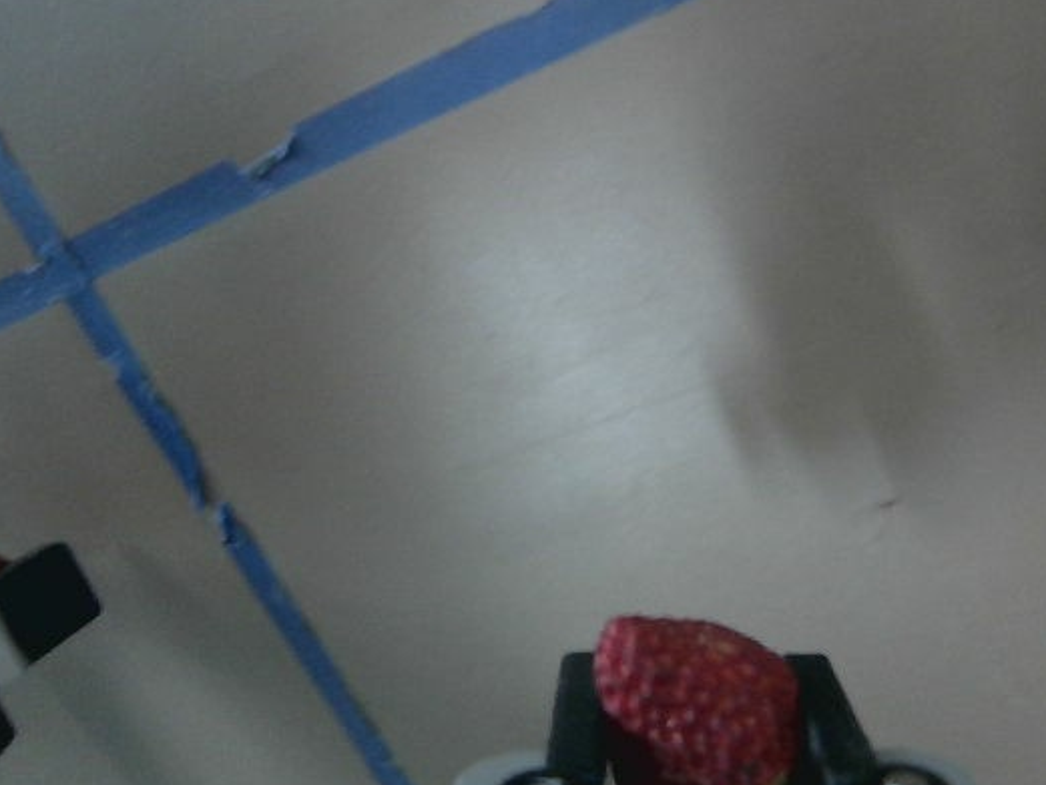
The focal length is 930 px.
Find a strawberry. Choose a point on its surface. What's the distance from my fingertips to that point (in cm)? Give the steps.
Where the fingertips would meet: pixel (696, 712), depth ≈ 16.0 cm
Strawberry: pixel (695, 699), depth ≈ 13.4 cm
Forward = object depth - fingertip depth = 13.4 - 16.0 = -2.6 cm
Right of the fingertips ≈ -0.2 cm
Down from the fingertips ≈ -1.1 cm
Straight-line distance = √(forward² + right² + down²) = √((-2.6)² + (-0.2)² + (-1.1)²) = 2.8 cm
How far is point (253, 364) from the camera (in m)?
0.207
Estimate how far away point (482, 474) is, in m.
0.206
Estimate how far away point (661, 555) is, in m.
0.204
